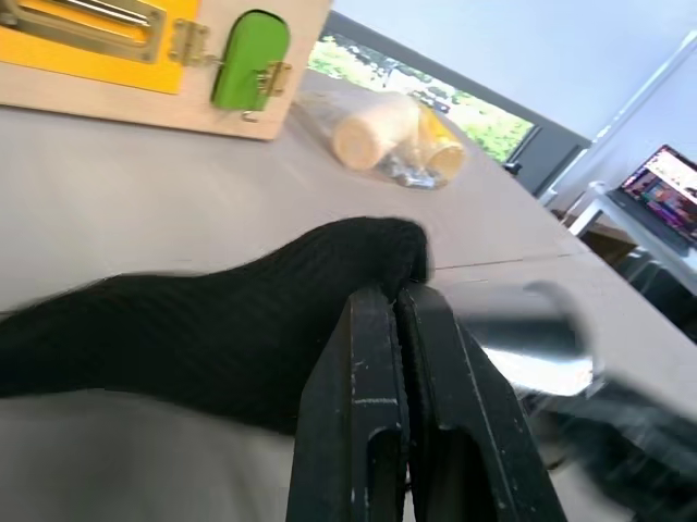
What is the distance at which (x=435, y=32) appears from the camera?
0.804 m

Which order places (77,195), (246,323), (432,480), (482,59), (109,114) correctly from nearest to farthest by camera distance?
(432,480) → (246,323) → (77,195) → (109,114) → (482,59)

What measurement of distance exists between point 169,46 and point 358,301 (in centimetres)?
25.0

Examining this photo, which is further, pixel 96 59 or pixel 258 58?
pixel 258 58

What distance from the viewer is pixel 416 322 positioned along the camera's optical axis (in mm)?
75

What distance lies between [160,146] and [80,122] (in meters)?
0.047

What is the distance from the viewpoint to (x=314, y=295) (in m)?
0.105

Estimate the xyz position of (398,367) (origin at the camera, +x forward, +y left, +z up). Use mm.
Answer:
(67, -8, -16)

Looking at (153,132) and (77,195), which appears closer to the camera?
(77,195)

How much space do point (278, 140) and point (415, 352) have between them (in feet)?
1.109

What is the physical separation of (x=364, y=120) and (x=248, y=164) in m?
0.113

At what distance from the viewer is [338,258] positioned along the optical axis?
10.5 cm

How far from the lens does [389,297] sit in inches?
3.82

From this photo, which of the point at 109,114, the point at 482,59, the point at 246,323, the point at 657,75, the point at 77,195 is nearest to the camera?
the point at 246,323

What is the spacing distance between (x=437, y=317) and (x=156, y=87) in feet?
0.879

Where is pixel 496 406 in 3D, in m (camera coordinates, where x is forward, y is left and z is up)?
(0.062, -0.021, -0.021)

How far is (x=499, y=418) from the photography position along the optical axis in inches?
2.37

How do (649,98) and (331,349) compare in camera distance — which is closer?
(331,349)

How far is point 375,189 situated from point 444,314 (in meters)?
0.336

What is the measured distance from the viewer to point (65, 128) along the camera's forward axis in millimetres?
252

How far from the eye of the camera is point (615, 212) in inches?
47.25

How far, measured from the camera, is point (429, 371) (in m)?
0.065

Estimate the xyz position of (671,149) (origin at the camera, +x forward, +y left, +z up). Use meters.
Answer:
(1.249, -0.952, 0.336)
